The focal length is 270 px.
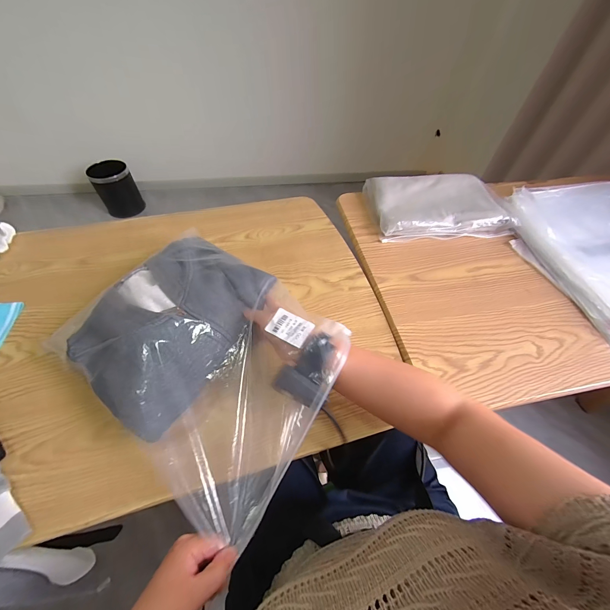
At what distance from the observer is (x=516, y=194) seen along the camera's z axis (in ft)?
2.222

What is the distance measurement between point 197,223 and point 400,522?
67.9cm

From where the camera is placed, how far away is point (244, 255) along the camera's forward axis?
597 millimetres

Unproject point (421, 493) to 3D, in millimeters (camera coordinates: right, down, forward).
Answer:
(207, 334, 485)

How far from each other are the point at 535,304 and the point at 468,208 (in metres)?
0.253

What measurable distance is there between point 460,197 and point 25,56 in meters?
2.430

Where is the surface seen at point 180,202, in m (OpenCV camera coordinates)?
(-0.980, -0.810, 2.154)

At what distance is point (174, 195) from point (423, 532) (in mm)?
2421

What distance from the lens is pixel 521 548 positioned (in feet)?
0.658

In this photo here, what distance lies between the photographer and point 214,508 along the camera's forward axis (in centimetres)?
31.0

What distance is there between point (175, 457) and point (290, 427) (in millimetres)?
143

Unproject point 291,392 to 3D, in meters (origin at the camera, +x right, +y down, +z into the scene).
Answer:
(-0.017, 0.112, 0.350)

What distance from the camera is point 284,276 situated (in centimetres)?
56.9

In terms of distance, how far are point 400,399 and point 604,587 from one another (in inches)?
7.62

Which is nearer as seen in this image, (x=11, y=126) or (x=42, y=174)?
(x=11, y=126)

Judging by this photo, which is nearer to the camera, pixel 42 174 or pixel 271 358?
pixel 271 358

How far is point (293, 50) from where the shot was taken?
1.870 metres

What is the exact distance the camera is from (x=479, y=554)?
204 millimetres

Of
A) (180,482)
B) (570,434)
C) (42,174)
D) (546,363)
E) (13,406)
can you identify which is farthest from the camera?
(42,174)

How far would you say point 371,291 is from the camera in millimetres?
556

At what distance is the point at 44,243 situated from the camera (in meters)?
0.604

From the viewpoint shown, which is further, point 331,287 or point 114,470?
point 331,287

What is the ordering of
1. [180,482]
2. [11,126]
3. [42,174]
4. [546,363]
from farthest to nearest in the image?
1. [42,174]
2. [11,126]
3. [546,363]
4. [180,482]
